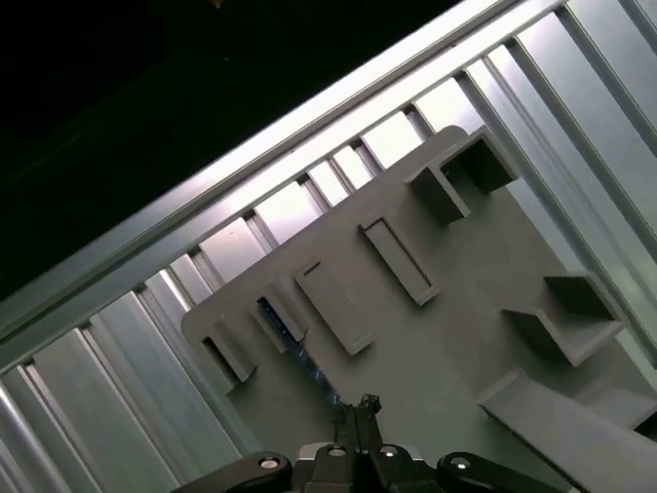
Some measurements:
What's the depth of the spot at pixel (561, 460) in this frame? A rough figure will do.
0.16 meters.
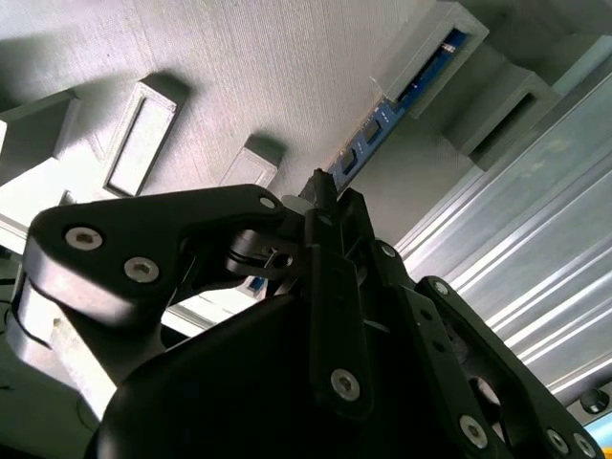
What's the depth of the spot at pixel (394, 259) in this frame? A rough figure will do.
0.12 meters.
